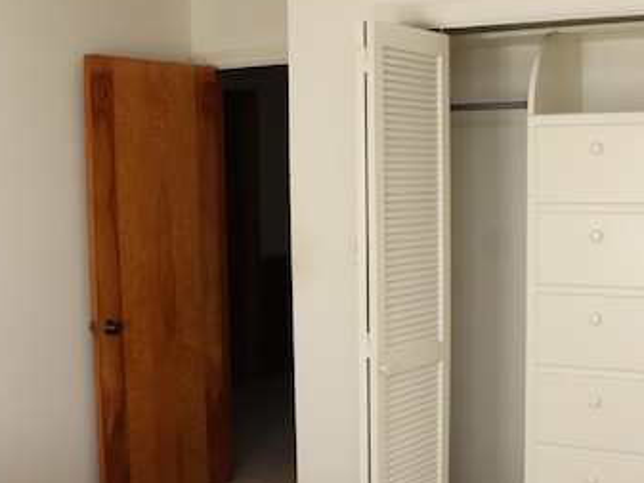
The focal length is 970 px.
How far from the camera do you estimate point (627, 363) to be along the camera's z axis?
318 centimetres

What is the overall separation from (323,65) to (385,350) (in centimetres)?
109

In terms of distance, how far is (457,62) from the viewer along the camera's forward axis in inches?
156

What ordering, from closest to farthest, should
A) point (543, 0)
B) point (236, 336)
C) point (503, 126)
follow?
point (543, 0), point (503, 126), point (236, 336)

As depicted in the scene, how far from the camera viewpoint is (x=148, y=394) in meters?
4.14

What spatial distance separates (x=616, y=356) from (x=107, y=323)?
2006mm

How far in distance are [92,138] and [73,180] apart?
0.67 feet

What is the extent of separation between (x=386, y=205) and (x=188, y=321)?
1.56 meters

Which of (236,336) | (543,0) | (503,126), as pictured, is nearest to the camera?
(543,0)

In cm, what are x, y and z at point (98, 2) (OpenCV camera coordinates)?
(-93, -99, 404)

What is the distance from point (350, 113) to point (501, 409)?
56.2 inches

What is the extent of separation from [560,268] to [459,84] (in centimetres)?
103

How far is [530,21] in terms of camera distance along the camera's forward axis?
322 centimetres

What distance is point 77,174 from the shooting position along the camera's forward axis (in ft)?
13.0

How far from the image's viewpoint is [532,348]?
10.9 feet

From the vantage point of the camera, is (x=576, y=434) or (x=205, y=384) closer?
(x=576, y=434)

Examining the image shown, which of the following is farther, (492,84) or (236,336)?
(236,336)

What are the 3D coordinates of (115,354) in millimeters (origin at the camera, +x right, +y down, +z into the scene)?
(-855, 467, 3996)

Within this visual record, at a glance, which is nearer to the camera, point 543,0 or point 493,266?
point 543,0

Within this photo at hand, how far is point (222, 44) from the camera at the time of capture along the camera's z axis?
450 cm

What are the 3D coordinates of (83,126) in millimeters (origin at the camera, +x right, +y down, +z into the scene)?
(-978, -469, 3966)

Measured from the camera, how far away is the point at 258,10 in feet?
14.4

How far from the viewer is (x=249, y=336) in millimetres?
6749
